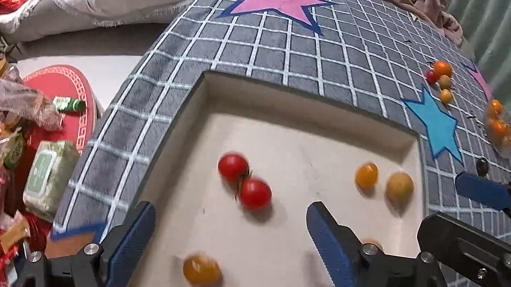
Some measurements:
Relative to the shallow white tray located at 306,144, where is the red cherry tomato located at 233,165 along the camera's left/right, up/down and forward/back axes? In mm, please. -> left by 62, down by 14, back by 28
From what you can see, is the red cherry tomato located at 233,165 too wide to fit between fingers opened to 10 mm? -> yes
